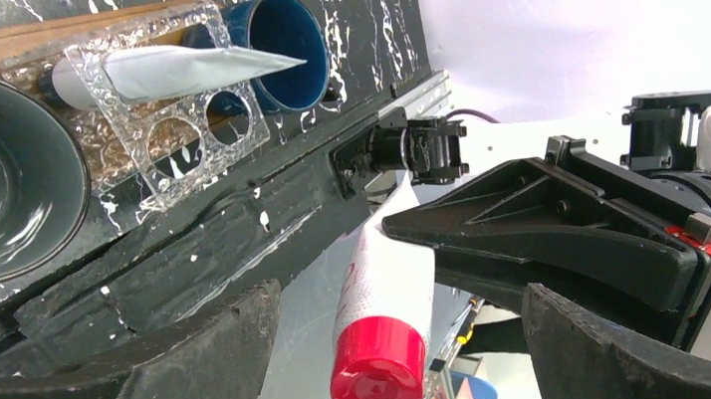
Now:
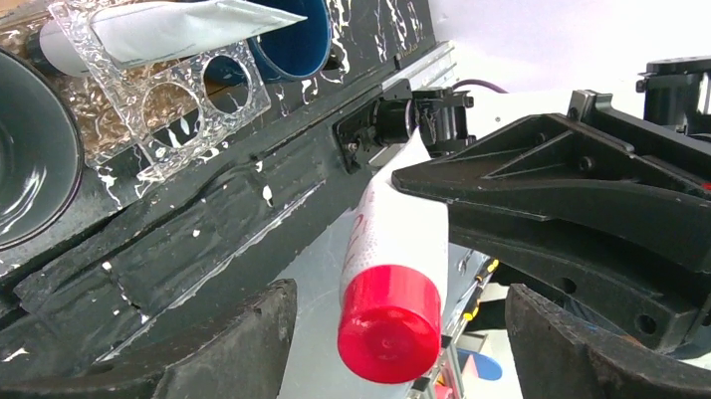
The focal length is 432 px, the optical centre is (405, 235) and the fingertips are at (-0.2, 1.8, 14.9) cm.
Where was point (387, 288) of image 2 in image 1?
[374, 340]
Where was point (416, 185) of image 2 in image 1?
[404, 232]
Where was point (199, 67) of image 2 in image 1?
[203, 102]
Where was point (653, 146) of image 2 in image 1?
[623, 190]
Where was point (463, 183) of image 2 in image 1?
[448, 229]
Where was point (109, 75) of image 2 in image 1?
[117, 111]
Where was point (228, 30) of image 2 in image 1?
[232, 72]
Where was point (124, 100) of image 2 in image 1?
[131, 135]
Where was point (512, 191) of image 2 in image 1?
[492, 236]
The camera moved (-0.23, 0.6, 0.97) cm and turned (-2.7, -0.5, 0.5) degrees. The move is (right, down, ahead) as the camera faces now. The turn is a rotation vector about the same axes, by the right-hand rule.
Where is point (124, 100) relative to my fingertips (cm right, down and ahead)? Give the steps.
Match in image 1: (131, 135)
Lens distortion: small
With the camera's turn undone = (131, 135) rotated by (2.7, 0.5, -0.5) degrees = (132, 116)
Disparity in y = 116 - 100 = 16 px
Pixels from centre = 116 - 235 = -119 px
Depth = (focal length · move down - pixels from centre · move ahead) / disparity = (432 · 0.6 - (-119) · 0.97) / 16 = (259.2 - (-115.43)) / 16 = 374.63 / 16 = 23.4 cm
Right of the camera ≈ -15.4 cm
Down from the camera ≈ -7.4 cm
From the fingertips = (right, down, depth) - fingertips = (-15.4, -7.4, 23.4) - (-0.2, 1.8, 14.9) = (-15.2, -9.2, 8.5) cm
Between the fingers? no
